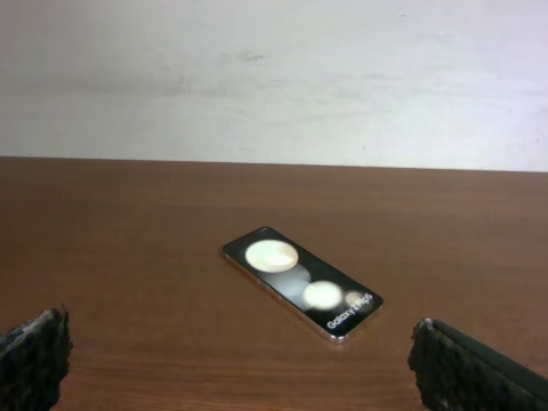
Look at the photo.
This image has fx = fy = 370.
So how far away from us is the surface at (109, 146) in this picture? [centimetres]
61.7
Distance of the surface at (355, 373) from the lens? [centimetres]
28.5
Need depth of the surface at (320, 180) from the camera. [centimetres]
58.1
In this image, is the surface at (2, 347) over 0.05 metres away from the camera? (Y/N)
Y
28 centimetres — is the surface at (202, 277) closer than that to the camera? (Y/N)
N
